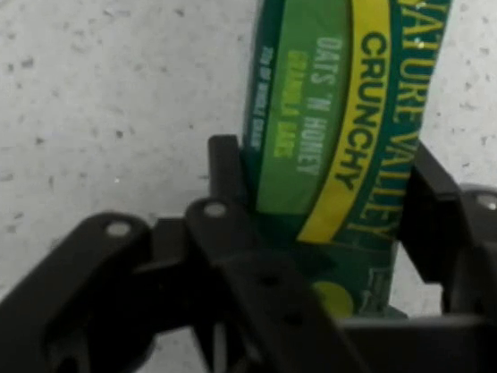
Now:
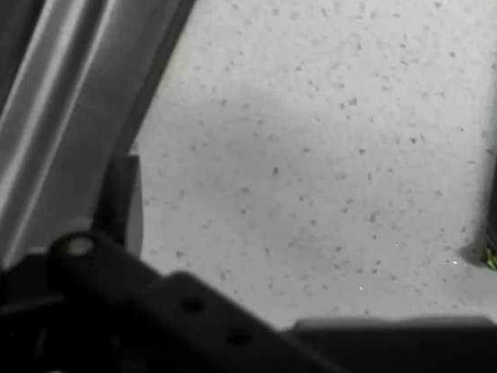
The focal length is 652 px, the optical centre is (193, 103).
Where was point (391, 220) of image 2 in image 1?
hidden
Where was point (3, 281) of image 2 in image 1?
on the gripper
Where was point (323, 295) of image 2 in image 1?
out of view
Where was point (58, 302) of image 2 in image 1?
on the gripper
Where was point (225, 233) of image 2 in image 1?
out of view
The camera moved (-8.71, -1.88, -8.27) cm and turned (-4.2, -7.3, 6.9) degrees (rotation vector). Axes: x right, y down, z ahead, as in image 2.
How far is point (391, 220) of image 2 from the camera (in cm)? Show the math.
In image 1: hidden, so can't triangulate
Depth by eye ≈ 27.6 cm
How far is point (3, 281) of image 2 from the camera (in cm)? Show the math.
In image 1: it moves with the camera, so can't triangulate
Depth by eye ≈ 10.9 cm
